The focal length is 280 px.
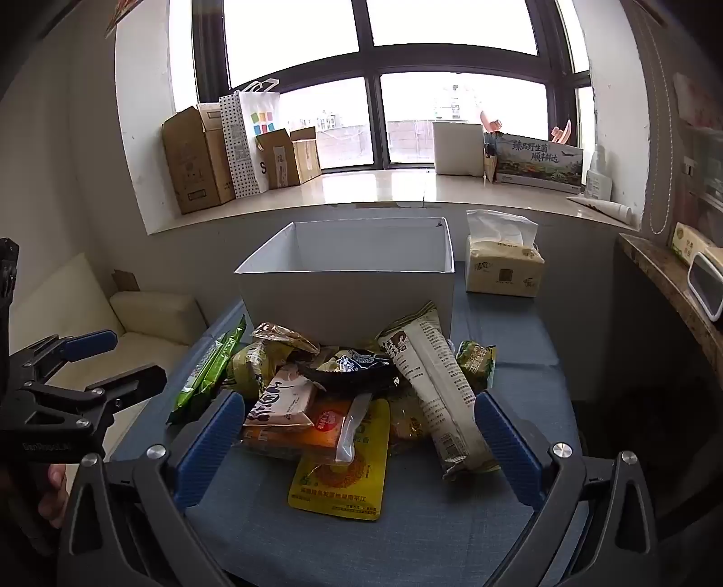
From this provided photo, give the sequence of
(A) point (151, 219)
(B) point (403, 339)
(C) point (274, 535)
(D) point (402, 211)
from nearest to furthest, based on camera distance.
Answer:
(C) point (274, 535) → (B) point (403, 339) → (D) point (402, 211) → (A) point (151, 219)

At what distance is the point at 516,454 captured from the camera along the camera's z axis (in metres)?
0.07

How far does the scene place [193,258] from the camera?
76.0 cm

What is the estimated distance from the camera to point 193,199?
2.759 feet

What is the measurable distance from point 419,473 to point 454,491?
0.131 ft

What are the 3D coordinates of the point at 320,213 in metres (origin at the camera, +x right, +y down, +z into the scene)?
(-0.078, -0.217, 0.583)

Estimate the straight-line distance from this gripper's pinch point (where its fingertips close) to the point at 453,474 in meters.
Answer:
0.16

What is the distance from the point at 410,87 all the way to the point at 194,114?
77.8cm

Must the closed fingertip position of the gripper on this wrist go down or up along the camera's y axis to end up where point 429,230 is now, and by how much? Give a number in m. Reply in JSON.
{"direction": "up", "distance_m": 0.179}

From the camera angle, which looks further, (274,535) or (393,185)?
(393,185)

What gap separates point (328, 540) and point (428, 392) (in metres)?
0.17

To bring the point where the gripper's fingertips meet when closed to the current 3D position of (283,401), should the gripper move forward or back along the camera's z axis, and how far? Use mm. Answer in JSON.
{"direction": "forward", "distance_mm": 118}

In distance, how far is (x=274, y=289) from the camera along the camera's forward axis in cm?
35.4

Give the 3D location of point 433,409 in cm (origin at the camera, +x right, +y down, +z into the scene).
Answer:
(6.9, 8.6, 22.9)

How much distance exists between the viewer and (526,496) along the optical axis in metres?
0.06

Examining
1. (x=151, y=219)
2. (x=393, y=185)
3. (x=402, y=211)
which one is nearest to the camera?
(x=402, y=211)

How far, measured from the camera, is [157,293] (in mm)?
905

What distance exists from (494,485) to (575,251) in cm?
52.6

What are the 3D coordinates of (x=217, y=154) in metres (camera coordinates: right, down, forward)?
(-0.473, -0.540, 0.751)

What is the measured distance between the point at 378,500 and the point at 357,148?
1137mm

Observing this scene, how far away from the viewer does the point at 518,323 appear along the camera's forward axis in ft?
1.25

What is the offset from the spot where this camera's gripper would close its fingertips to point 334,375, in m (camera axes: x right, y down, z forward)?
(-0.021, 0.022, 0.122)

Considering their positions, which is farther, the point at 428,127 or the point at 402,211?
the point at 428,127

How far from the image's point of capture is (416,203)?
51.9 cm

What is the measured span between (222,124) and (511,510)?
1155 millimetres

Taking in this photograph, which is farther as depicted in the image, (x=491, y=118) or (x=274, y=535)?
(x=491, y=118)

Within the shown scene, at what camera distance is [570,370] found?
0.64 metres
